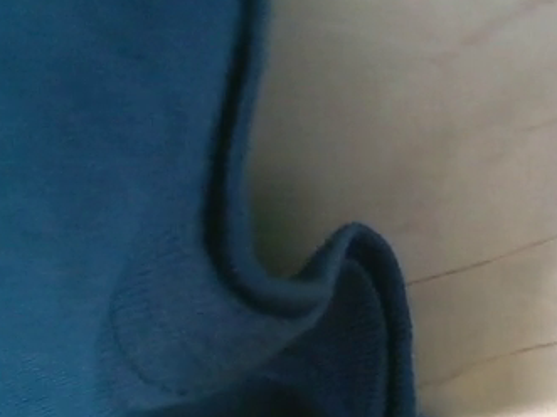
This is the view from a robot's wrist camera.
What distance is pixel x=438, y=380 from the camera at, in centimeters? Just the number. 9.1
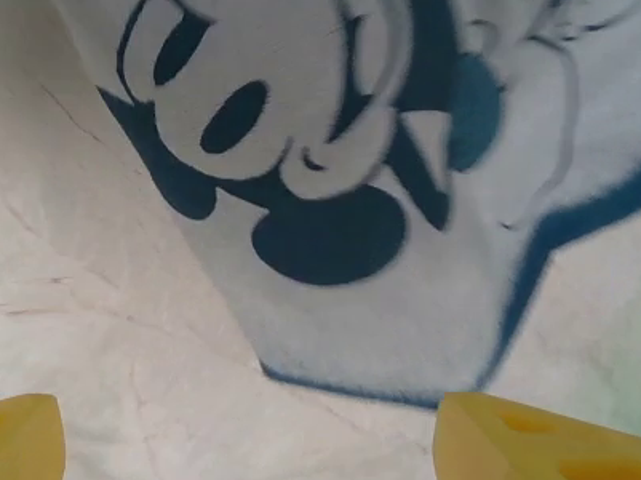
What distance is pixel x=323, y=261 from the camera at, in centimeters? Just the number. 17.5
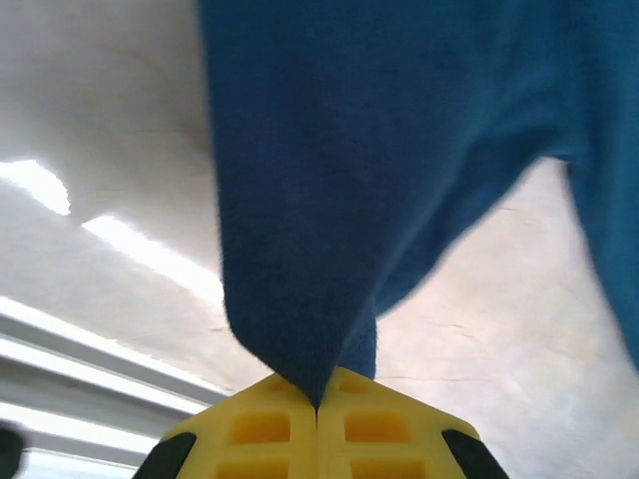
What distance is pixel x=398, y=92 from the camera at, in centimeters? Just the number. 12.5
